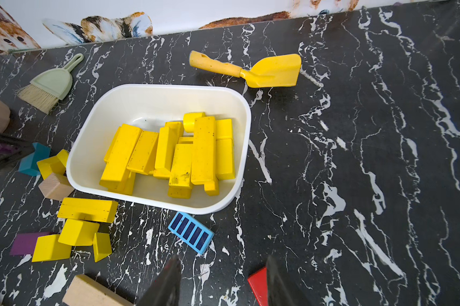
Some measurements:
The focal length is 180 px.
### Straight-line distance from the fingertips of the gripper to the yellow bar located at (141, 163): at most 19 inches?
yes

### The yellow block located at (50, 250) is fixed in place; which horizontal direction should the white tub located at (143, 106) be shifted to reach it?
left

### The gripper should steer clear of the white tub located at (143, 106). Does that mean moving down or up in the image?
down

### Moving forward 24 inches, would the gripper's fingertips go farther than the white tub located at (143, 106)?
yes

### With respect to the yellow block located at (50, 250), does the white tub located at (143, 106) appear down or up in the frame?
up

